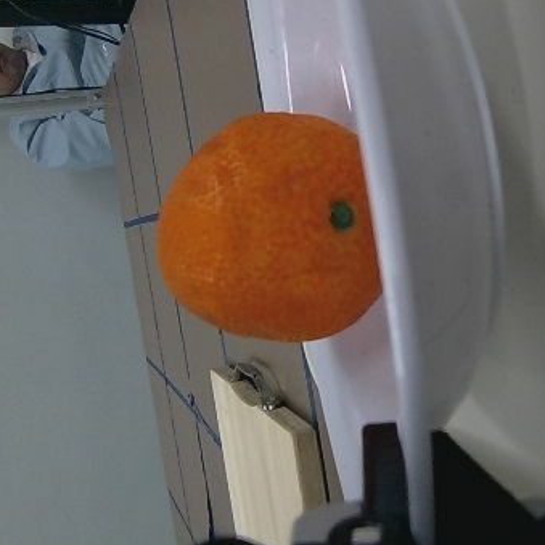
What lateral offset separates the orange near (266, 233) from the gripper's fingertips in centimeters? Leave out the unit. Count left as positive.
3.0

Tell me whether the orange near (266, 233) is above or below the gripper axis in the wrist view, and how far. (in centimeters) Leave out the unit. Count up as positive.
5.2

